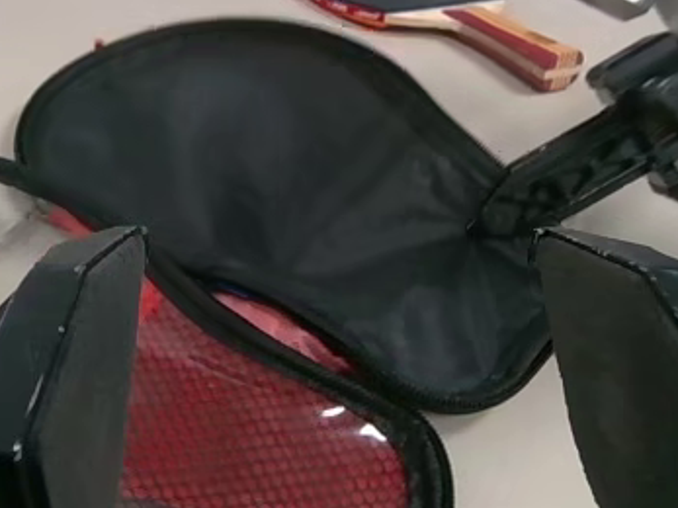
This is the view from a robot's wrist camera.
the point at column 440, row 325 z distance from camera: 11 inches.
camera-to-point at column 380, row 108 distance: 16 inches.
nearest pick (the point at column 430, row 194, the point at column 258, row 8): The point at column 430, row 194.
est. distance the point at column 258, row 8 to the point at column 245, row 219: 9 inches.
the point at column 337, row 465 or the point at column 245, row 219 farther away: The point at column 245, row 219.
range the point at column 430, row 194 to the point at column 446, row 282: 2 inches.
